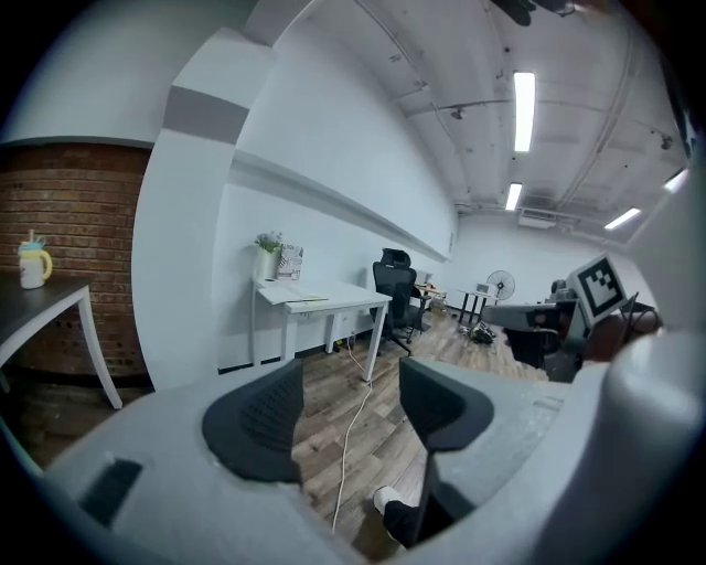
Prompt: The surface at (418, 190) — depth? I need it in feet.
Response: Roughly 7.3ft

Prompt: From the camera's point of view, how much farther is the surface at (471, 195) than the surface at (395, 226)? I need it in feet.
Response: Roughly 5.4ft

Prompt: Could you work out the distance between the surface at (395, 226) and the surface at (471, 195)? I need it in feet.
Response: Roughly 11.4ft

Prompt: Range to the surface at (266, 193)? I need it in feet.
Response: Roughly 3.1ft

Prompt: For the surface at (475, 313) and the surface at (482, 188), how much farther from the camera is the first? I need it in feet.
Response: Roughly 2.8ft

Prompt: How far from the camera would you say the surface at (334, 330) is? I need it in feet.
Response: Roughly 5.3ft

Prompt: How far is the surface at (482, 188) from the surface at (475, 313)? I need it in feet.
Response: Roughly 10.7ft

